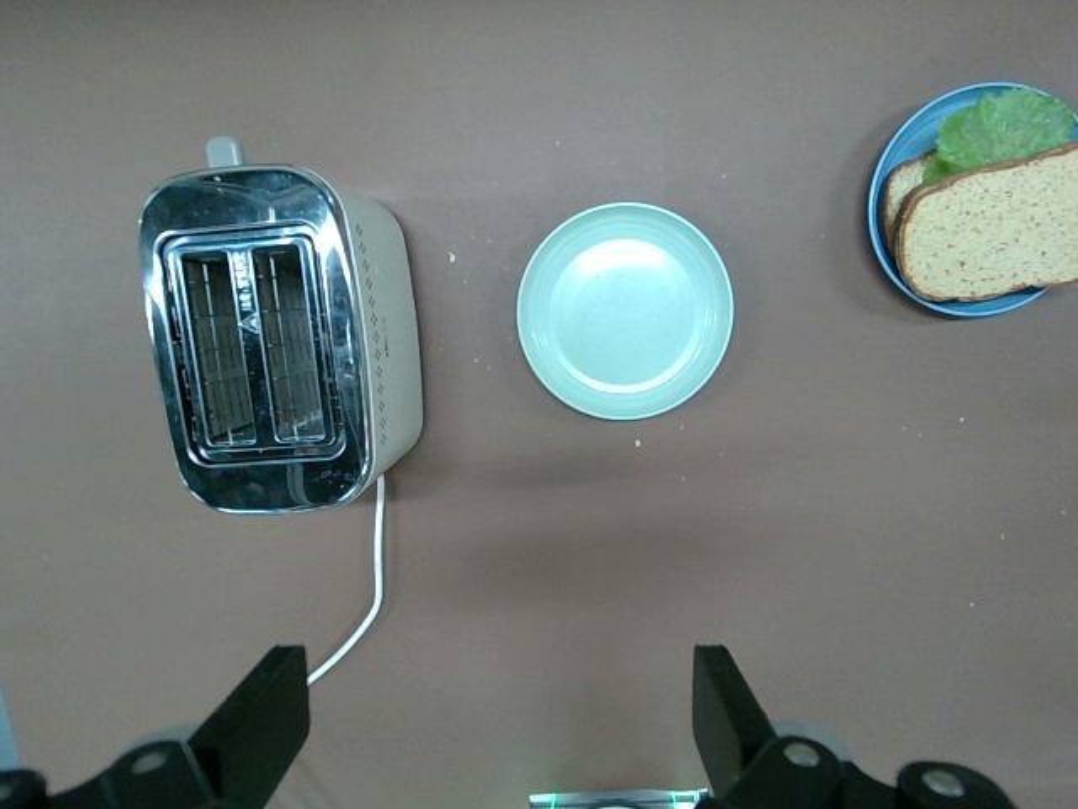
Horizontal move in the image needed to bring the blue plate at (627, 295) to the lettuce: right.
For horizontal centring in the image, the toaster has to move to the right.
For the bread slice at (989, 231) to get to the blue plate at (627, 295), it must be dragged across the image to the left.
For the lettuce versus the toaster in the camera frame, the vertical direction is up.
